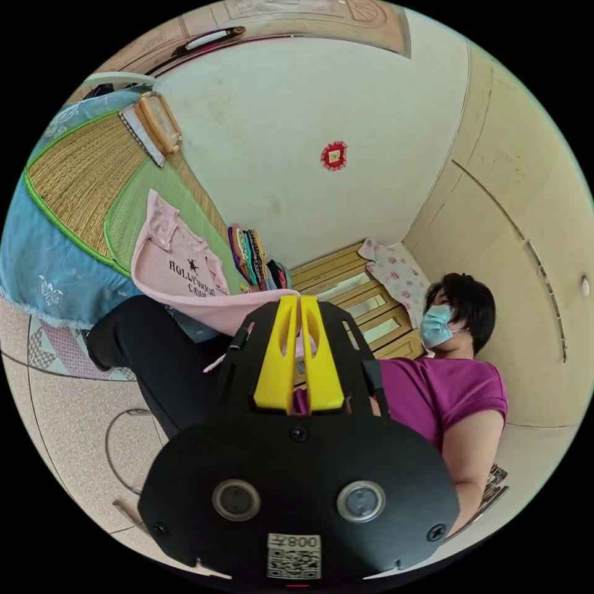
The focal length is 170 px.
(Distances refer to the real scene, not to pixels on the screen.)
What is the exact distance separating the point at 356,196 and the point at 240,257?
1.733 meters

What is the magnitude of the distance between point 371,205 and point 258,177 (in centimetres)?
177.2

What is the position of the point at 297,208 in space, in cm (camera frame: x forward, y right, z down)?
(194.1, -1.3, -112.6)

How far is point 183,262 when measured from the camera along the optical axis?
67.5cm

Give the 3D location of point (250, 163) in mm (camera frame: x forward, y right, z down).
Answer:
(1226, -431, -1230)

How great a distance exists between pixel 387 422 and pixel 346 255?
325.1 centimetres

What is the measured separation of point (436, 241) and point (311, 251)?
2566 mm

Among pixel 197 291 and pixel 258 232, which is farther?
pixel 258 232

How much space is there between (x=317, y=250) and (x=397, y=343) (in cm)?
203.3

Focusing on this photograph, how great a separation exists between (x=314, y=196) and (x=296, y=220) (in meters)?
0.405

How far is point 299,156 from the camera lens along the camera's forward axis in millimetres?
1312

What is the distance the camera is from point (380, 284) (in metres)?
2.829

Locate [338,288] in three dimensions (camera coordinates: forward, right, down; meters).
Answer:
(2.925, 0.674, -0.227)

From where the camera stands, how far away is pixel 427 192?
7.560ft

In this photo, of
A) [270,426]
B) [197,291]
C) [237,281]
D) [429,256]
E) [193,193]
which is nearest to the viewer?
[270,426]

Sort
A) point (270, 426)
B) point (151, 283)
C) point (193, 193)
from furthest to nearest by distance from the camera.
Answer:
point (193, 193) > point (151, 283) > point (270, 426)

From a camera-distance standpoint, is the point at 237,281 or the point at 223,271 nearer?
the point at 223,271

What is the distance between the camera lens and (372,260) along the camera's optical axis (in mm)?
2911

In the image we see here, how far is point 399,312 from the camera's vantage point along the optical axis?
2627 millimetres

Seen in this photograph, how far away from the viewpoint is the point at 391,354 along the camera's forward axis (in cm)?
234.5

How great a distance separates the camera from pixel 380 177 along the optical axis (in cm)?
180.7

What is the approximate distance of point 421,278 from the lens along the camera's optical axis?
2860 mm
